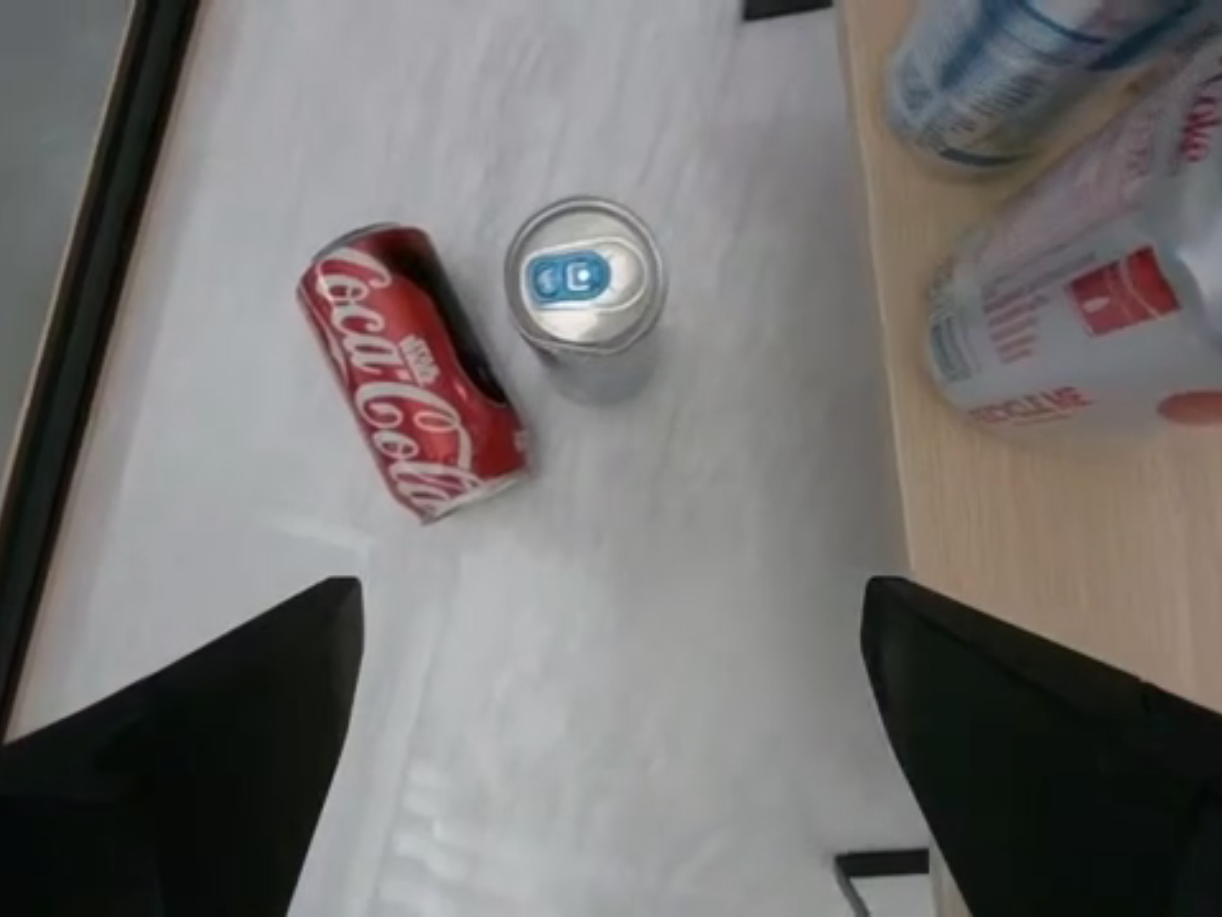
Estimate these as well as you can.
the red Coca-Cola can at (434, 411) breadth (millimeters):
59
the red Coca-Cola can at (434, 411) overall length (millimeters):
122
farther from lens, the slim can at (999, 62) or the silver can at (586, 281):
silver can
